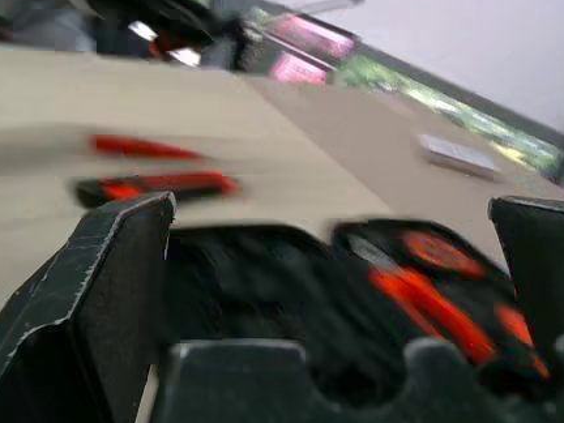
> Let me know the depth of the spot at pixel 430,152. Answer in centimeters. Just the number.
76.9
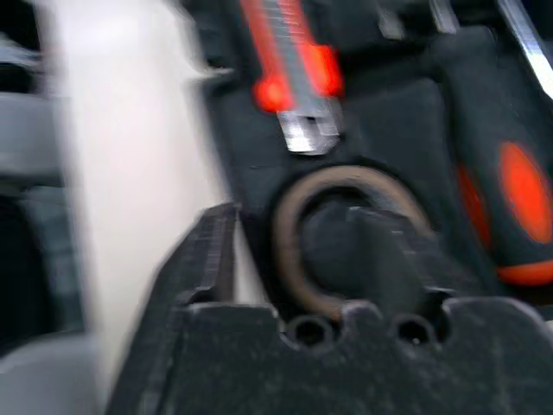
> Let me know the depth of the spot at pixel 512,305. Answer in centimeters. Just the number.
6.2
